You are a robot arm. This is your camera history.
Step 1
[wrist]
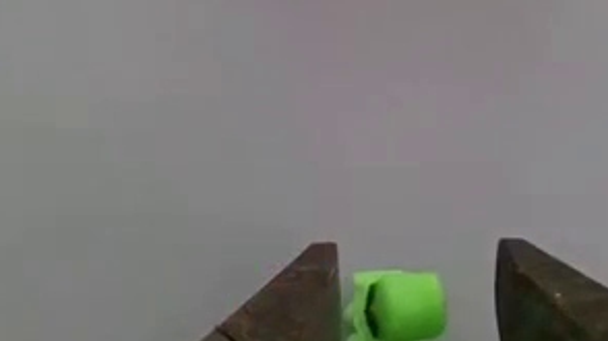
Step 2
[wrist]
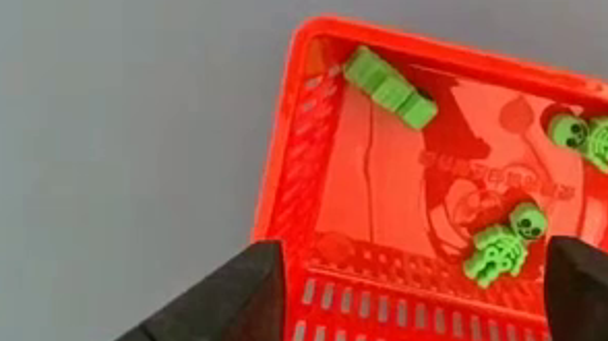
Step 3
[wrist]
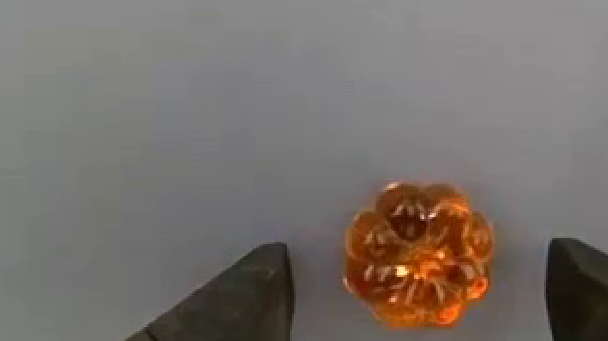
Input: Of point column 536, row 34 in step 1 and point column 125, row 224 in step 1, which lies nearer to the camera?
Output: That's point column 125, row 224 in step 1.
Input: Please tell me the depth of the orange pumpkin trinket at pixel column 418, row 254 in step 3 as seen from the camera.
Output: Roughly 9.8 cm.
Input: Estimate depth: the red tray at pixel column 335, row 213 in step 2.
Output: That's 24.3 cm.
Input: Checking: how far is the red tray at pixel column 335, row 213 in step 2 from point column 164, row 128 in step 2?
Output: Approximately 6.8 cm.
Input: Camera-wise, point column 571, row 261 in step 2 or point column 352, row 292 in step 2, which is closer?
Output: The nearer one is point column 571, row 261 in step 2.
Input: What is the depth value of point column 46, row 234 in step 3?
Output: Somewhere near 10.3 cm.
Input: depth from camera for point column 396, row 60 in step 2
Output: The camera is 22.1 cm from point column 396, row 60 in step 2.
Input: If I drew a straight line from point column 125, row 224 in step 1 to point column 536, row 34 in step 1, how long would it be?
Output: ~11.0 cm
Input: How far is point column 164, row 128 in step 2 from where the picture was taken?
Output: Its depth is about 24.2 cm.
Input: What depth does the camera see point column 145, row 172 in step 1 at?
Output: Roughly 14.1 cm from the viewpoint.
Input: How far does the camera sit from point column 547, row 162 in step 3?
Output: Close to 10.4 cm.
